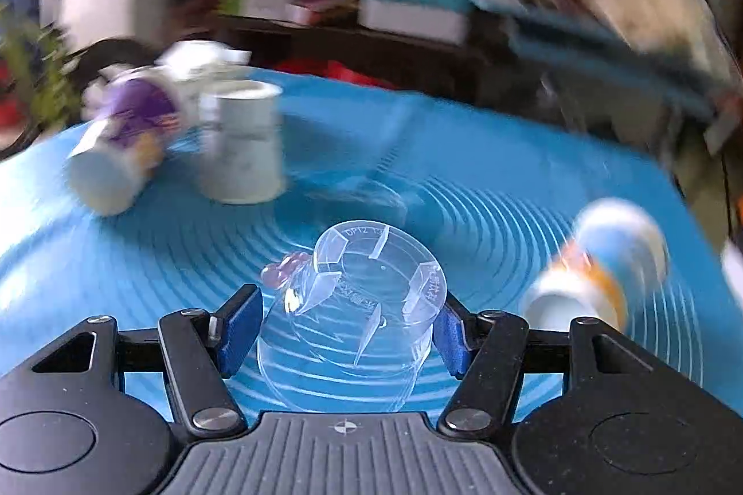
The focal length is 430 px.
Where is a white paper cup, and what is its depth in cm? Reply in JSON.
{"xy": [239, 113], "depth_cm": 24.3}
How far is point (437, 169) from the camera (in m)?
0.310
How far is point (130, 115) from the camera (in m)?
0.247
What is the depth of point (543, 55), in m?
0.848
